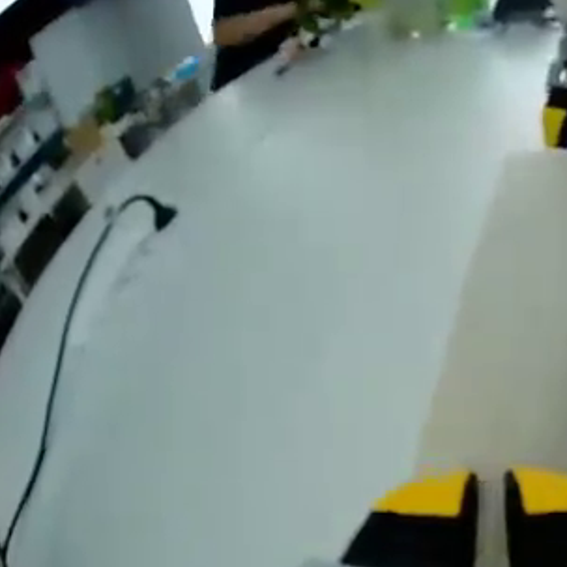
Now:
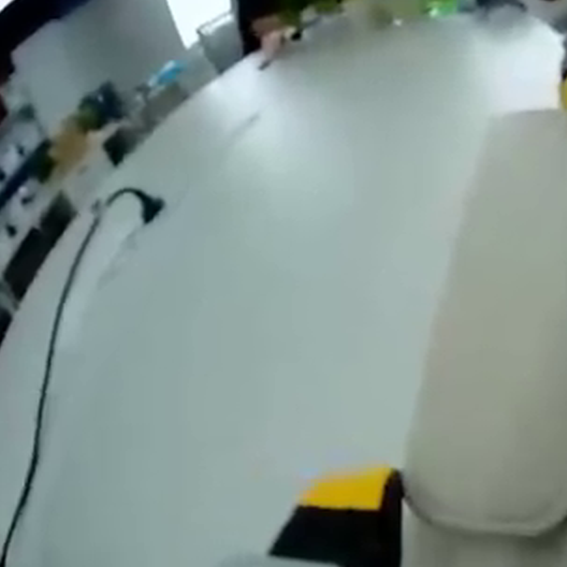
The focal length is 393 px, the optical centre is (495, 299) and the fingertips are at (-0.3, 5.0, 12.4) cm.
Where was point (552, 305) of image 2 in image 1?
[556, 343]
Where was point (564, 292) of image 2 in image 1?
[566, 329]
